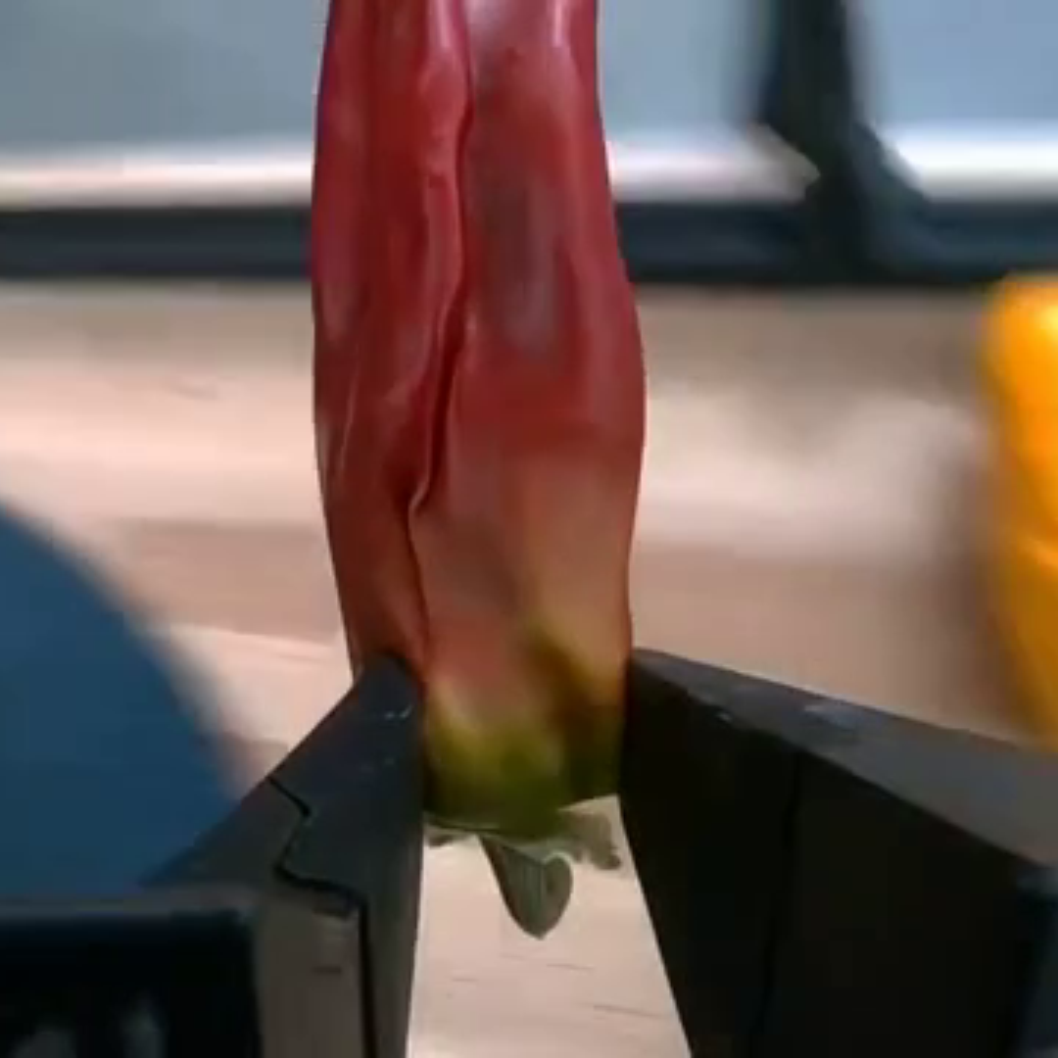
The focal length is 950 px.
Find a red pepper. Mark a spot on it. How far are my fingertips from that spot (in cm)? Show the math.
Where the fingertips would meet: at (515, 692), depth ≈ 10.9 cm
Red pepper: at (474, 383), depth ≈ 9.7 cm
Forward = object depth − fingertip depth = 9.7 − 10.9 = -1.2 cm
Right of the fingertips ≈ -0.5 cm
Down from the fingertips ≈ -3.3 cm
Total distance = √(forward² + right² + down²) = √((-1.2)² + (-0.5)² + (-3.3)²) = 3.5 cm
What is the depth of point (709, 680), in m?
0.093
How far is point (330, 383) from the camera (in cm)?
10.5
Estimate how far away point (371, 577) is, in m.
0.102
